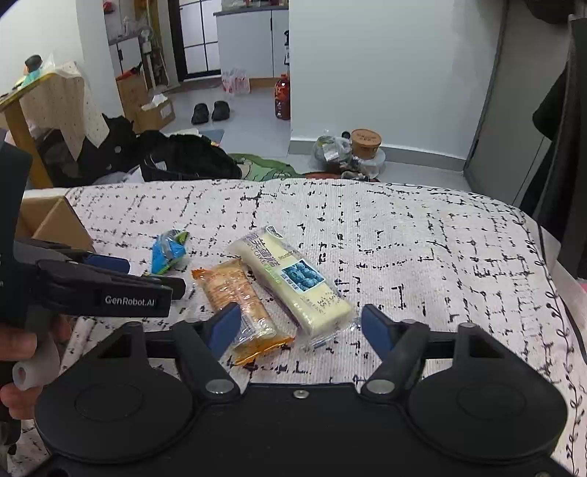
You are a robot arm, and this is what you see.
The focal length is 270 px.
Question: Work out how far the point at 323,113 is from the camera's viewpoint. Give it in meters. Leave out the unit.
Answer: 1.204

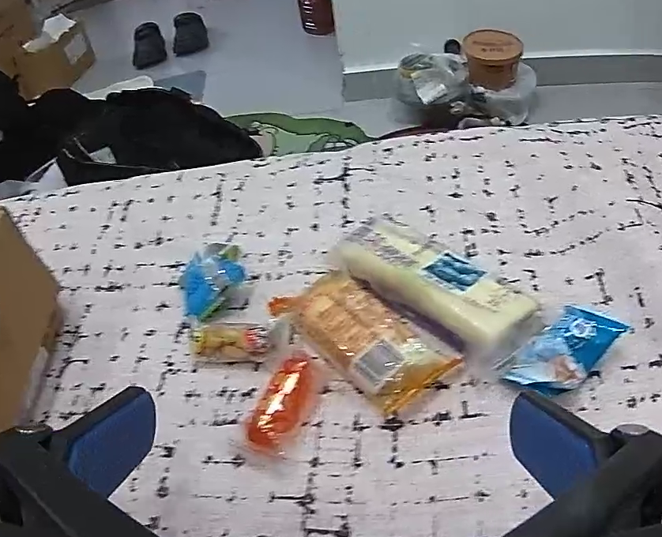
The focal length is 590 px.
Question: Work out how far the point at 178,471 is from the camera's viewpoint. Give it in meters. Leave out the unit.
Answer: 0.295

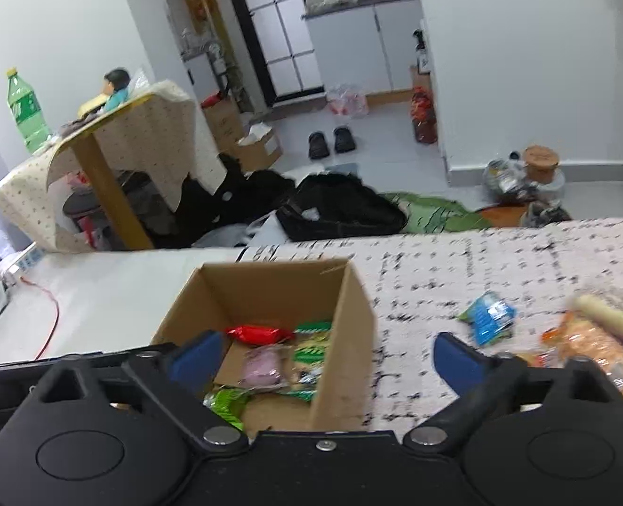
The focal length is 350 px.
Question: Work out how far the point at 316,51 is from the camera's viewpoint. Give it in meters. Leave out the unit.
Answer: 2.195

